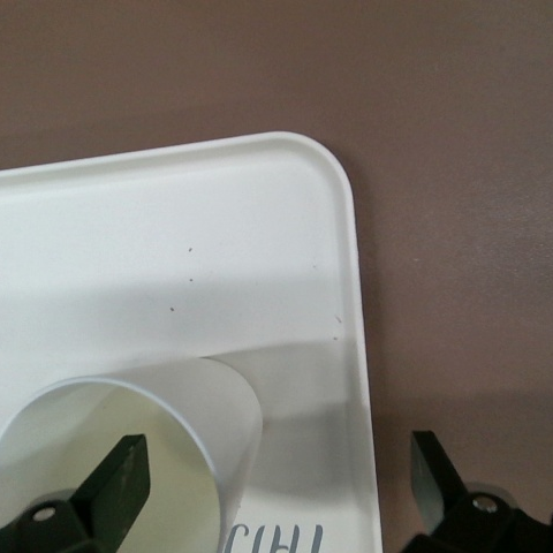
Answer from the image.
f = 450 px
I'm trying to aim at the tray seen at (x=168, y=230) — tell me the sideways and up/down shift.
left: 5.5 centimetres / up: 7.6 centimetres
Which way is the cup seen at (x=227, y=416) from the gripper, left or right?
left
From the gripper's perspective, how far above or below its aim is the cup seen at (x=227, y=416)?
up: 1.3 centimetres
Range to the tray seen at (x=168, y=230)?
21.2 centimetres
